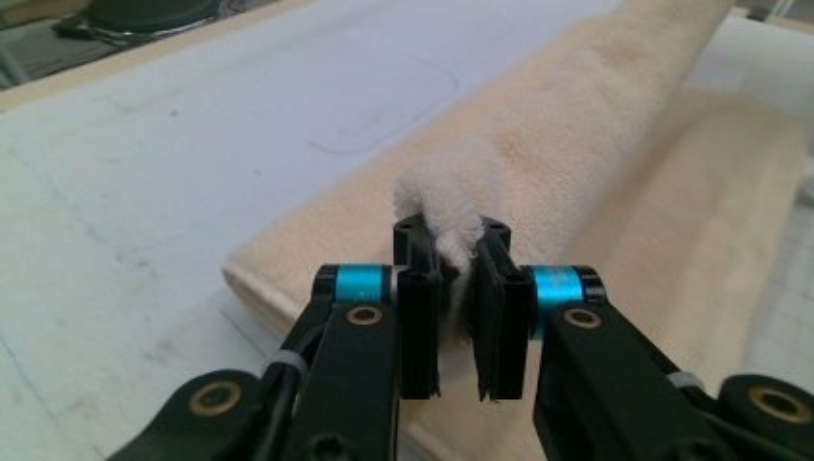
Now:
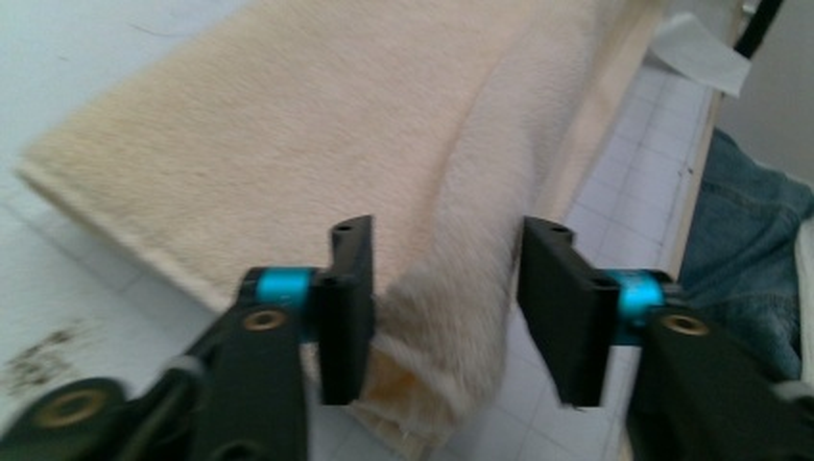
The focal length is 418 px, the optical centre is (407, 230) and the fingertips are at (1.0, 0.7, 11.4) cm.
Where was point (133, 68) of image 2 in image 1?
[311, 182]
